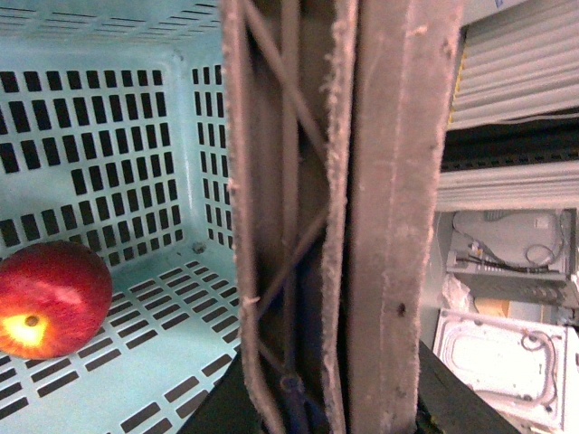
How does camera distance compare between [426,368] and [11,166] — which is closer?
[426,368]

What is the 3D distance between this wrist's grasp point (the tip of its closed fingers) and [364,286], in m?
0.053

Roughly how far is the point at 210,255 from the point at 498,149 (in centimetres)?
64.5

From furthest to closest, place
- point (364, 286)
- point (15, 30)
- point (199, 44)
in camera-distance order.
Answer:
point (199, 44) → point (15, 30) → point (364, 286)

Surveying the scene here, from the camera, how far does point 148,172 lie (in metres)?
0.322

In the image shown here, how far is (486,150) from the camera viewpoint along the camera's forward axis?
28.96 inches

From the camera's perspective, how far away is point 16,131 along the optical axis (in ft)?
0.793

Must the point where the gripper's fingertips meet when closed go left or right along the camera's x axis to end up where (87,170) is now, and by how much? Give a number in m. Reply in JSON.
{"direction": "left", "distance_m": 0.168}

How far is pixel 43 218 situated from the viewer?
0.869ft

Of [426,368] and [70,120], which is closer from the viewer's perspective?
[426,368]

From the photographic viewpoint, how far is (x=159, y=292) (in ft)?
1.009

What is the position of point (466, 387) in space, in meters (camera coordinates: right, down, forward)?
(0.031, 0.029, 0.063)

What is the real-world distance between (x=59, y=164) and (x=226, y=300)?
166 mm

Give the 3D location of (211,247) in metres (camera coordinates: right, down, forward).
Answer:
(-0.078, 0.027, 0.363)

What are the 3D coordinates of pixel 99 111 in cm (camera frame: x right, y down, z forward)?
(-14.8, -8.5, 27.9)

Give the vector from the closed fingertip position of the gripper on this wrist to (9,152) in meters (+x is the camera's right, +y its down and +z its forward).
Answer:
(-0.197, -0.067, 0.139)

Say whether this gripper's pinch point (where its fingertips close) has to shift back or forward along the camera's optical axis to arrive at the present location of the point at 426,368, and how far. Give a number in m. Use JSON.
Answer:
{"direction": "back", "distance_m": 0.034}

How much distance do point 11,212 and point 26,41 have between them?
0.113 metres

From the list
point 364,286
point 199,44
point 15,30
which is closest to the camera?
point 364,286

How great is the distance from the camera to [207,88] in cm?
30.3

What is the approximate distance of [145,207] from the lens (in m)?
0.328

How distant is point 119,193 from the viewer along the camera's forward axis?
30.6 cm

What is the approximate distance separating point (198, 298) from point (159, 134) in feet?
0.489

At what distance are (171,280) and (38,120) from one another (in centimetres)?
16.1

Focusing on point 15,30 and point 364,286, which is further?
point 15,30

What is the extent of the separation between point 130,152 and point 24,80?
0.086m

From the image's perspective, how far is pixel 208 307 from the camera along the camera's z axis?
0.965ft
